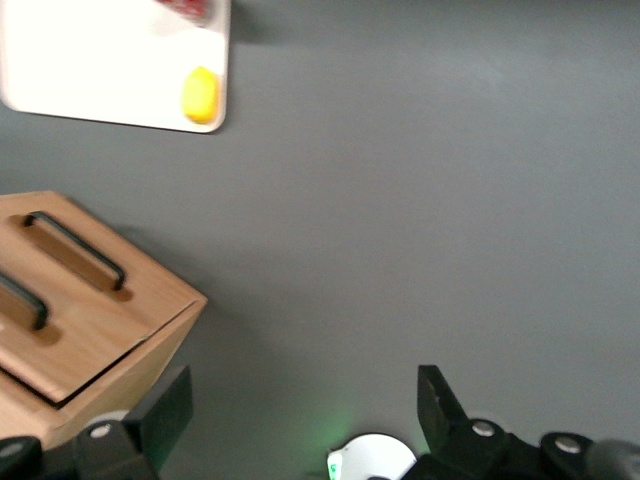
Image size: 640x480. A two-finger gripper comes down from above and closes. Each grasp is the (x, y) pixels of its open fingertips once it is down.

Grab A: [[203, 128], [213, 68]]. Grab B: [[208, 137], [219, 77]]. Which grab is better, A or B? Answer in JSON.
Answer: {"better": "A", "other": "slips"}

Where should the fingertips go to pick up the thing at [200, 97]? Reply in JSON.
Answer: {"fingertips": [[178, 109], [230, 91]]}

